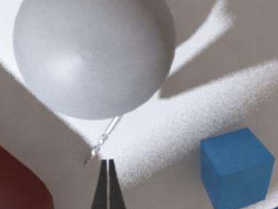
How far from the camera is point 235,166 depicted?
0.13 m

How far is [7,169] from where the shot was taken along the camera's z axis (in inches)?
5.34

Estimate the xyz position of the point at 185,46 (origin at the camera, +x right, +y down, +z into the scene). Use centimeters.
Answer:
(2.8, -3.4, 13.2)

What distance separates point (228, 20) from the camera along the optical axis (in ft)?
0.42

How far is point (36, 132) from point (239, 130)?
0.14 metres

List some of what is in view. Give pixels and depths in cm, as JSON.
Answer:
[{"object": "block", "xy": [235, 169], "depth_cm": 12.6}, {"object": "ball", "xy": [94, 42], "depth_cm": 6.1}]

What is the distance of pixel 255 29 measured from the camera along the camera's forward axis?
131 mm

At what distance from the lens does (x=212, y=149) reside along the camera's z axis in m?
0.15

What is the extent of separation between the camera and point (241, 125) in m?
0.16

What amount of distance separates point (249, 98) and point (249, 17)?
55 millimetres

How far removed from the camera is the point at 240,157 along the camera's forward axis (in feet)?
0.44

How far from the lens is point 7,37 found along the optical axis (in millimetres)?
116

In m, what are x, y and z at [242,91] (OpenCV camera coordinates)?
(0.071, -0.009, 0.148)
